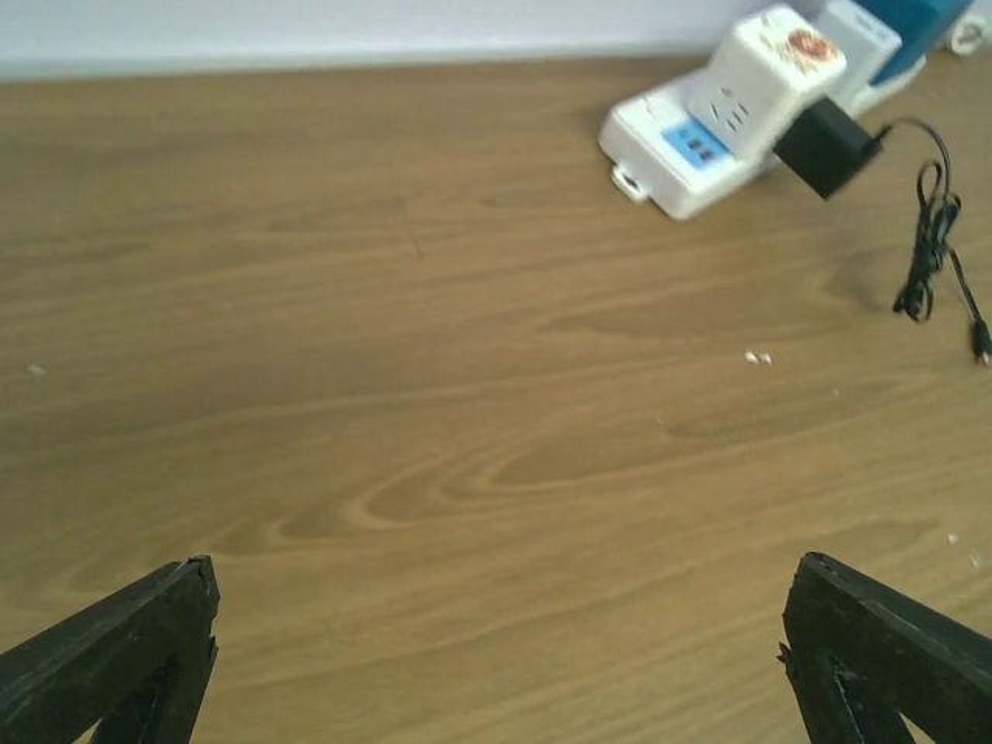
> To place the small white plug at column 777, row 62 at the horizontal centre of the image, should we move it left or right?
Left
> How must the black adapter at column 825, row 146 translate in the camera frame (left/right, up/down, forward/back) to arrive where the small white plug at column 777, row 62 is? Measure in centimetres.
Left: 3.9 cm, then up: 3.7 cm, then back: 2.2 cm
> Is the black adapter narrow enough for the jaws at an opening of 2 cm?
No
